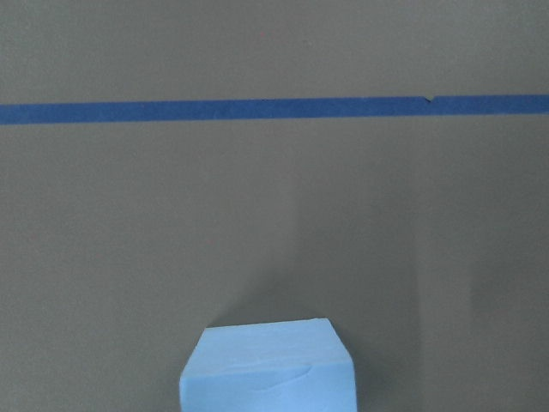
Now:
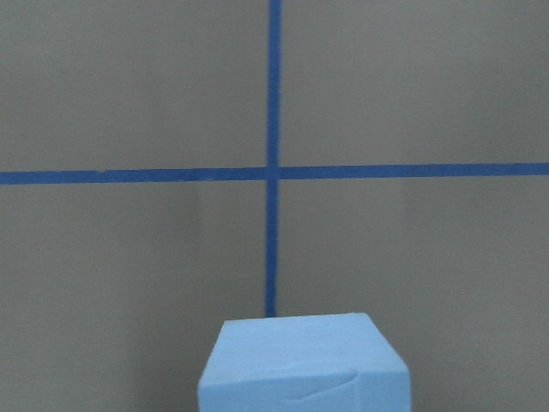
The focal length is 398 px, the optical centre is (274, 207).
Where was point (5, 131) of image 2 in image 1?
[281, 37]
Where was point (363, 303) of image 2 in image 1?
out of view
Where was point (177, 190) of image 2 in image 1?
[540, 126]
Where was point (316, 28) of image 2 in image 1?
out of view
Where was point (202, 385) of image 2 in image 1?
moved
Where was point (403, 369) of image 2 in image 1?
moved
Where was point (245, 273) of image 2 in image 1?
out of view
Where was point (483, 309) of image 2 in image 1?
out of view
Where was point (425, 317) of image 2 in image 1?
out of view
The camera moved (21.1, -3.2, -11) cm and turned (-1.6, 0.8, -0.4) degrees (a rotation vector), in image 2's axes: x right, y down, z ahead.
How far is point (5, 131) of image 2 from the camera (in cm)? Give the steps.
Match in image 1: (281, 37)
Lens distortion: small
Corrected for the turn = (281, 37) rotated by (1.6, -0.8, 0.4) degrees = (277, 24)
Shift in x = 277 - 5 = 272 px
Pixels from centre = 277 - 274 = 3 px
Depth = (focal length * move right - pixels from centre * move ahead) / shift = (398 * 21.1 - 3 * (-11)) / 272 = (8397.8 - (-33)) / 272 = 8430.8 / 272 = 31.0 cm
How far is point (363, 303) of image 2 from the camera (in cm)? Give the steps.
Match in image 1: out of view, so can't triangulate
Estimated depth ~ 32.3 cm
